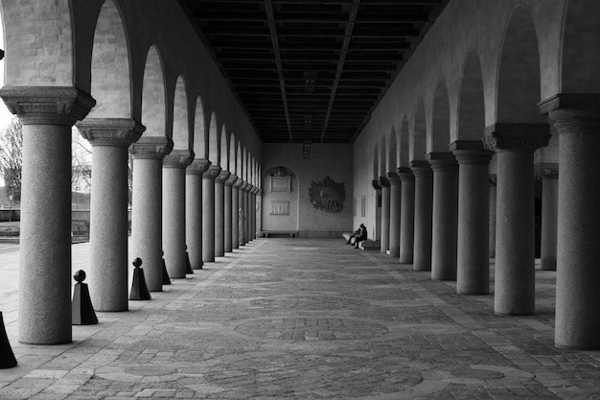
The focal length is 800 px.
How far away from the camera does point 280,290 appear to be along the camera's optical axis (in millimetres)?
18141

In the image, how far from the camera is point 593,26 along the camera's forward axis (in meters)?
10.6

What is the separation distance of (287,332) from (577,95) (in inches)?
210

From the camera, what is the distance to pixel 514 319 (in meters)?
13.5

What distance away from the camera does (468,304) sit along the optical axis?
51.1 ft

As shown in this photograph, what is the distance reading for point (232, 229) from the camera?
35719 mm

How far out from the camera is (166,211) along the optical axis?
19953mm

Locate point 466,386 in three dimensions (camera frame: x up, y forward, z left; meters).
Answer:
(-1.96, 8.40, -1.75)

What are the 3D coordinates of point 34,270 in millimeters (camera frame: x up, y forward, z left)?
(-927, 10547, 3512)

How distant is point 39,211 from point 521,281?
27.0ft

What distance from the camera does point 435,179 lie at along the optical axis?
67.1 feet

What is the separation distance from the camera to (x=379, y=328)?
12383 mm

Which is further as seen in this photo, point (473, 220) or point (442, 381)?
point (473, 220)

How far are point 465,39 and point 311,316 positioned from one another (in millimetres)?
7010

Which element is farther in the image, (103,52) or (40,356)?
(103,52)

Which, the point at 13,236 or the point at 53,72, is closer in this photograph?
the point at 53,72

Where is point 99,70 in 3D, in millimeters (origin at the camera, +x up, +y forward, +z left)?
(2319, 14266, 3599)

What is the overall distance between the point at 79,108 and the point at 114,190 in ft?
10.9

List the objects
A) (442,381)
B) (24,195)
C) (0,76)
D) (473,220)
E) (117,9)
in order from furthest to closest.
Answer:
(0,76)
(473,220)
(117,9)
(24,195)
(442,381)

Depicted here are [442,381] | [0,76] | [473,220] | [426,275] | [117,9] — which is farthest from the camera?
[0,76]

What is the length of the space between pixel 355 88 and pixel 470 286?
15.2 m

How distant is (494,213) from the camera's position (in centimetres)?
3052

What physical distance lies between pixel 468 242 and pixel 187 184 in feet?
31.7
